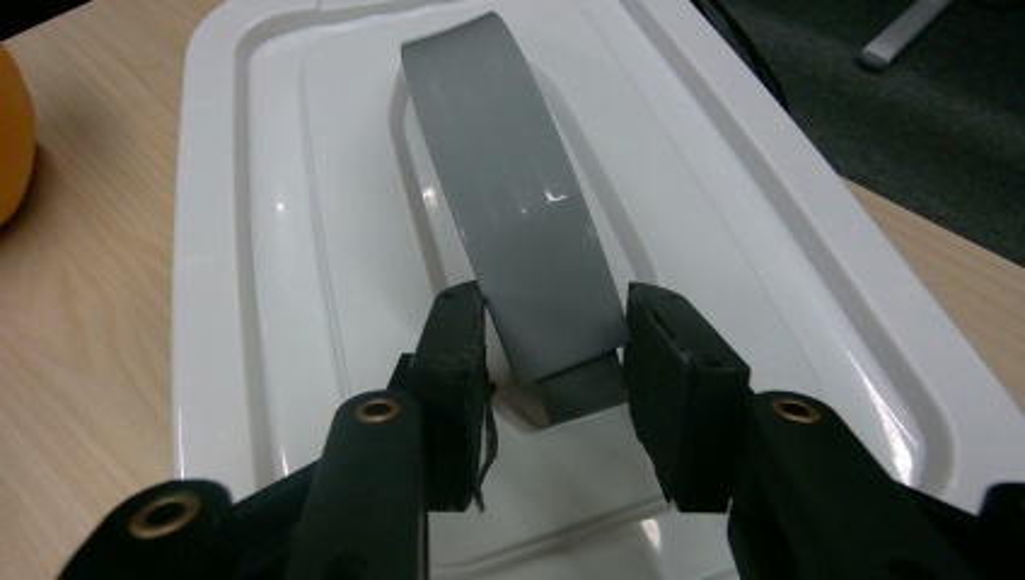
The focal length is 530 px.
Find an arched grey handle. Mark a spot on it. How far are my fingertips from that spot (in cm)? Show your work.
Where the fingertips would meet: pixel (553, 320), depth ~ 11.2 cm
Arched grey handle: pixel (508, 182), depth ~ 11.0 cm
Ahead = object depth - fingertip depth = 11.0 - 11.2 = -0.2 cm
Right of the fingertips ~ -0.9 cm
Down from the fingertips ~ -2.9 cm
Straight-line distance = sqrt(ahead**2 + right**2 + down**2) = sqrt((-0.2)**2 + (-0.9)**2 + (-2.9)**2) = 3.0 cm
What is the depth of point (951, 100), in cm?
127.7
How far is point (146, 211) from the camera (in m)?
0.306
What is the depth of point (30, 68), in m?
0.372
